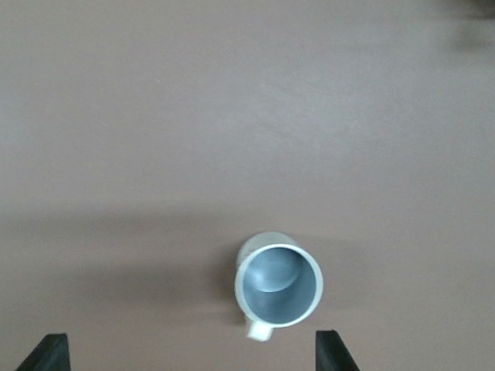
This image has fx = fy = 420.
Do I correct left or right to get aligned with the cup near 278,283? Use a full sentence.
To reach the cup near 278,283, the hand has to go right.

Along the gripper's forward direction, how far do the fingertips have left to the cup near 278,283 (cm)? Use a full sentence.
The gripper's remaining advance to be level with the cup near 278,283 is 32.6 centimetres.

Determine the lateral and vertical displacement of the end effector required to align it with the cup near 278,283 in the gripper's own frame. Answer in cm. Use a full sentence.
The alignment correction needed for the cup near 278,283 in the gripper frame is 8.2 centimetres to the right and 9.6 centimetres down.

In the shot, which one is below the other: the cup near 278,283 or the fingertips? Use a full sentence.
The fingertips appear below the cup near 278,283 in the shot.

